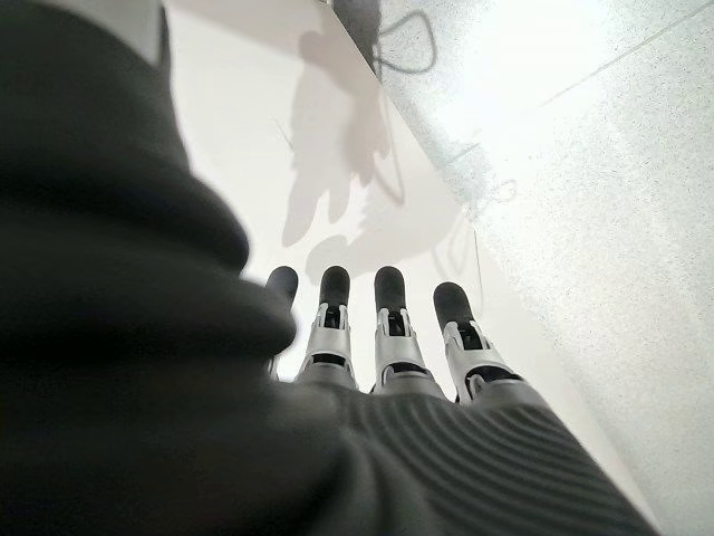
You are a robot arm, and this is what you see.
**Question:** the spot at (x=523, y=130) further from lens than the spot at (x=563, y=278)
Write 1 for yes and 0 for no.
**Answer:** 0

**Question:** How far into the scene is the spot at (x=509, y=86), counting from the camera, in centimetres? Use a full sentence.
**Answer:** Looking through the camera, the spot at (x=509, y=86) is about 47.9 centimetres away.

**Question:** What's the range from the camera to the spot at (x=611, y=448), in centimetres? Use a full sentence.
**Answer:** From where the picture was taken, the spot at (x=611, y=448) is about 66.0 centimetres away.

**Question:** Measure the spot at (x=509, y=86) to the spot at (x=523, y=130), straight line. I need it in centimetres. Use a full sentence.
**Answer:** A straight line from the spot at (x=509, y=86) to the spot at (x=523, y=130) would be 6.7 centimetres long.

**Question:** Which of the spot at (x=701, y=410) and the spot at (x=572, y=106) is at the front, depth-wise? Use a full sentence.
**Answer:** Measured from the camera, the closer of the spot at (x=701, y=410) and the spot at (x=572, y=106) is the spot at (x=572, y=106).

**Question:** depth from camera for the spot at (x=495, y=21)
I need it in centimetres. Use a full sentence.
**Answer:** The depth of the spot at (x=495, y=21) is 45.0 centimetres.

